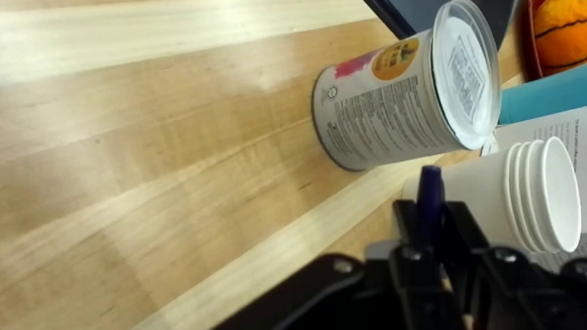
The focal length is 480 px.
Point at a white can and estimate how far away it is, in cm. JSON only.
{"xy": [406, 101], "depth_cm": 25.8}
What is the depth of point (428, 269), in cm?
11.9
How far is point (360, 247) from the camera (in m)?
0.323
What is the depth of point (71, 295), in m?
0.183
